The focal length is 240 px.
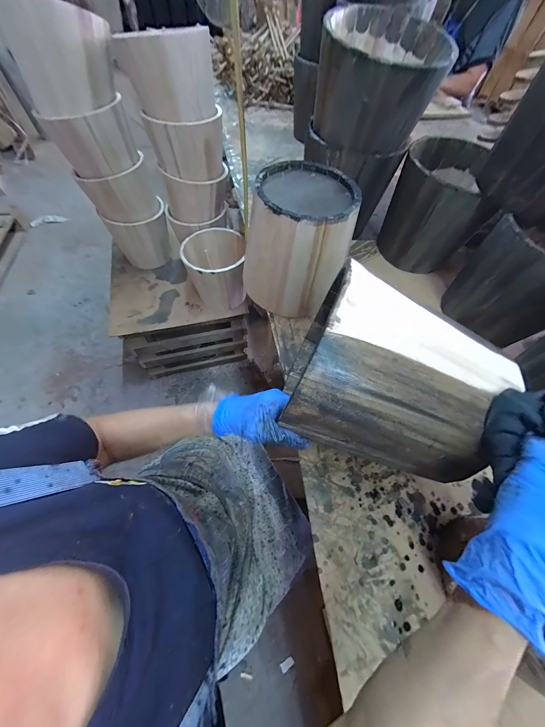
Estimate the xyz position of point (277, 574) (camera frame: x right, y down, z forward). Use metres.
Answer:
(0.009, 0.423, 0.487)

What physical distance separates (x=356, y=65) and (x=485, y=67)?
145.0 cm

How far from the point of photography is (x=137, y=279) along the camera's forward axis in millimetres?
993

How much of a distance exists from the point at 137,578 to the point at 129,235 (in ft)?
3.39

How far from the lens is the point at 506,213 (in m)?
0.41

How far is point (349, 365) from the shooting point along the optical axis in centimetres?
20.9

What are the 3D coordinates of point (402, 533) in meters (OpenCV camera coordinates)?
(0.184, 0.241, 0.346)

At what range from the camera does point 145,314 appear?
0.91 m

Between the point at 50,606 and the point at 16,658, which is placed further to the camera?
the point at 50,606

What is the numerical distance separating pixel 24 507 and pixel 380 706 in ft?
0.97

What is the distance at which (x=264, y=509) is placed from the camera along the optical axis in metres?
0.59

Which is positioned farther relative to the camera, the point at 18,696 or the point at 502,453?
the point at 502,453

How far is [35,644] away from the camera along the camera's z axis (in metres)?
0.13

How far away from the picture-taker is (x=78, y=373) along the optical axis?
1.16m

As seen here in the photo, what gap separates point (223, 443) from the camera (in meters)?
0.61

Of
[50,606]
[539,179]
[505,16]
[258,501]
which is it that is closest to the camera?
[50,606]

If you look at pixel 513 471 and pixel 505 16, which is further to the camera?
pixel 505 16

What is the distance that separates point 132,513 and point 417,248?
69.5 cm

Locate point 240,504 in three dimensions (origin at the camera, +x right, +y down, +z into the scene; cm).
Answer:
(-6.9, 30.7, 53.1)

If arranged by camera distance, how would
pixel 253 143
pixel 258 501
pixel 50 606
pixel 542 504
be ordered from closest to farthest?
pixel 50 606, pixel 542 504, pixel 258 501, pixel 253 143

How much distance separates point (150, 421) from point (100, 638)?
0.19 m

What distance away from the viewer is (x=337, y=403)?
22.1cm

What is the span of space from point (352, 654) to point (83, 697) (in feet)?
0.99
